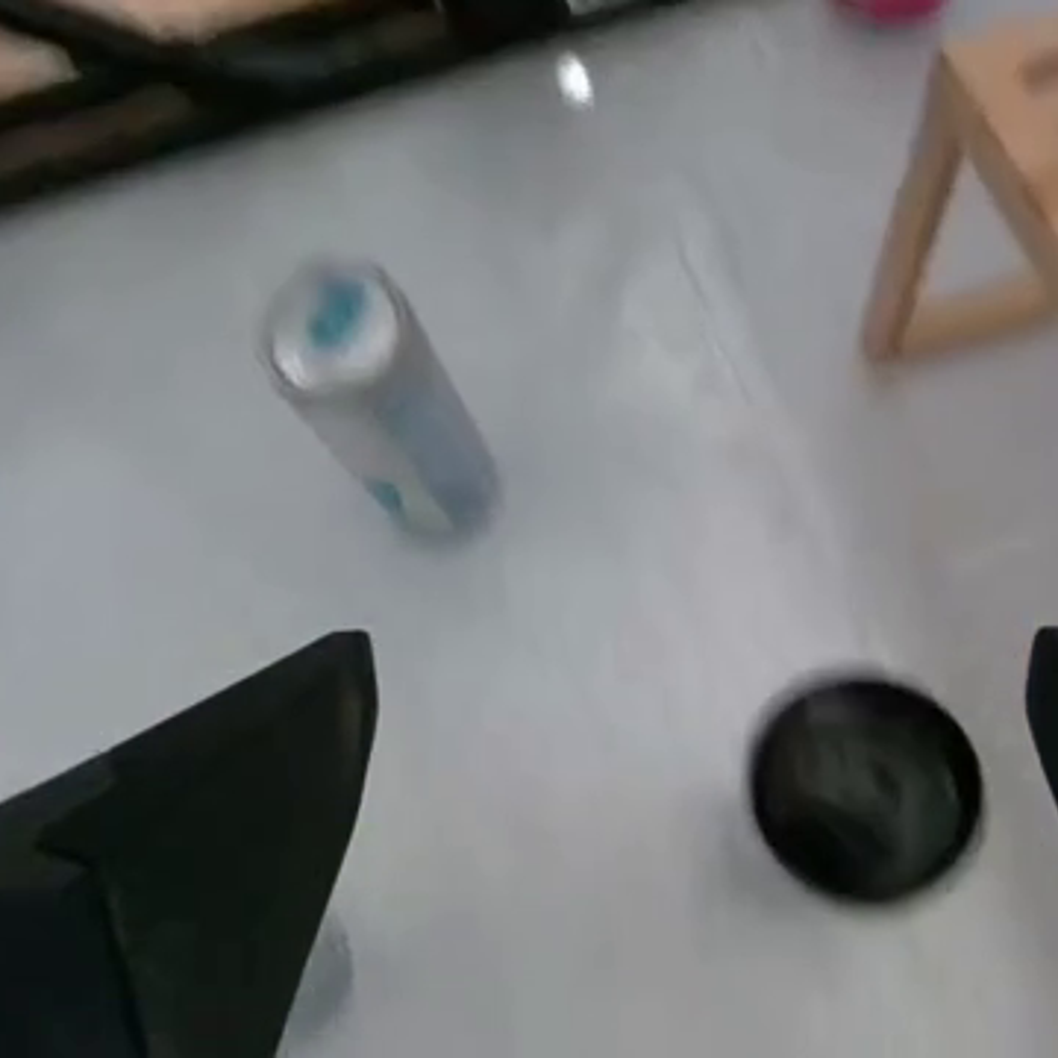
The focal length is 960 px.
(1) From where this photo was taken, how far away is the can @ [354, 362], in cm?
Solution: It's roughly 30.4 cm from the lens.
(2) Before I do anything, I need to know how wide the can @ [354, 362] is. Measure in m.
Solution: Just about 0.048 m.
